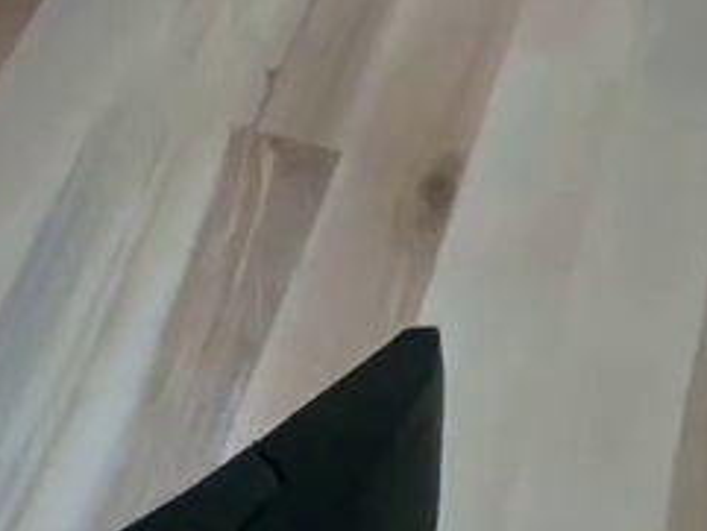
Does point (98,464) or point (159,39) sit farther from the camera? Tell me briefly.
Point (159,39) is deeper.
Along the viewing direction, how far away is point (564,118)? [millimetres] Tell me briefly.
Around 329 mm.
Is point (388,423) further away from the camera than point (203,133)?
No.
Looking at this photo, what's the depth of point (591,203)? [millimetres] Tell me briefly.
It's 315 mm away.
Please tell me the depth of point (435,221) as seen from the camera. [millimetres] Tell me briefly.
Roughly 320 mm.
